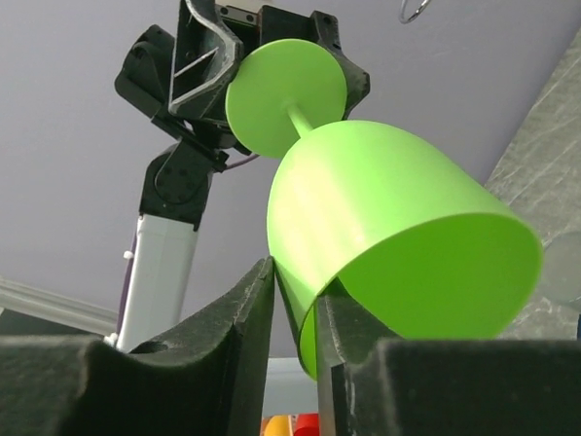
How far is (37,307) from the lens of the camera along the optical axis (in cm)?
76.2

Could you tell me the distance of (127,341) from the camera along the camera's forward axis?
0.446 m

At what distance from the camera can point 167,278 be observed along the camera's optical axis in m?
0.432

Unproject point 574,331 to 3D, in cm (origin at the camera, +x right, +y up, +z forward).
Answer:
(31.9, -12.7, 45.7)

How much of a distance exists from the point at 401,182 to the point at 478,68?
644 millimetres

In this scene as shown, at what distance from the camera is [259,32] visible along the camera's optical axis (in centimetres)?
33.0

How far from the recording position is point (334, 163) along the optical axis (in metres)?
0.142

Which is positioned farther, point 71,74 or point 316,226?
point 71,74

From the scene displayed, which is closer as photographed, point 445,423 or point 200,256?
point 445,423

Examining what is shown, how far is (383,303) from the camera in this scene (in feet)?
0.547

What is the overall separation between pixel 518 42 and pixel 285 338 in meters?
0.681

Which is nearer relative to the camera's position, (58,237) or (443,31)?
(443,31)

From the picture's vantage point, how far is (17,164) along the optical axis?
0.698m

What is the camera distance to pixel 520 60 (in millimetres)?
661

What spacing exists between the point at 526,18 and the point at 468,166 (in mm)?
246

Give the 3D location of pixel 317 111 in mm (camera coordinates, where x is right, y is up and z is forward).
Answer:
(17, 65, 258)

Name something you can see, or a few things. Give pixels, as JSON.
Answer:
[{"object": "green wine glass", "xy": [395, 236]}]

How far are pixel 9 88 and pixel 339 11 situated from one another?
513 mm
